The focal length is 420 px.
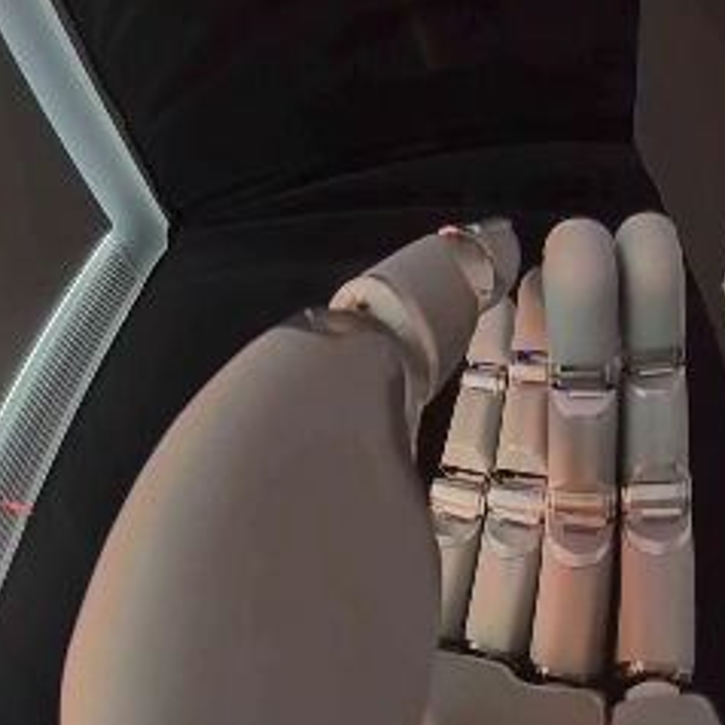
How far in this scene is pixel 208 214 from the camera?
2.122m

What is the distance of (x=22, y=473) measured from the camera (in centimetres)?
151.3

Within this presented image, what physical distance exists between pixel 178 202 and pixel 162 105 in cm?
52.1

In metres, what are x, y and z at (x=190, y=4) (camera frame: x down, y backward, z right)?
(-1.192, -1.429, -0.714)

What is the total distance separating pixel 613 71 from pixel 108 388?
2.111 m

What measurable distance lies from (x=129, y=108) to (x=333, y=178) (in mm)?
1408

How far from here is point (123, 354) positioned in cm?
179.8

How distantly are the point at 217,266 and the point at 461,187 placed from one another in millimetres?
1067

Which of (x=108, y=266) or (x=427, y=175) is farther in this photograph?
(x=108, y=266)

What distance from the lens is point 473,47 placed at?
106.8 centimetres

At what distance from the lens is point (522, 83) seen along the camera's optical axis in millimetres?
1057

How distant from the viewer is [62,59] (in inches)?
70.47

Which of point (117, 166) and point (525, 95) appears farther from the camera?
point (117, 166)

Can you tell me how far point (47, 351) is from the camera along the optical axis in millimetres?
1703

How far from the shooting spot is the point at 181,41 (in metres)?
1.574

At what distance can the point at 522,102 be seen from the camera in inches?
42.86

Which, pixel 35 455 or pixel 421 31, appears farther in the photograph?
pixel 35 455

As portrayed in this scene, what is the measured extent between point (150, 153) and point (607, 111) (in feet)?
7.528

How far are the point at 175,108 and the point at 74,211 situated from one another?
71.5 cm

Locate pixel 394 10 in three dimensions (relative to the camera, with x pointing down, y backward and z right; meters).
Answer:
(-0.862, -1.115, 0.087)

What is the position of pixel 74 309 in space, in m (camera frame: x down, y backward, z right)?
(-0.243, -1.847, -1.466)
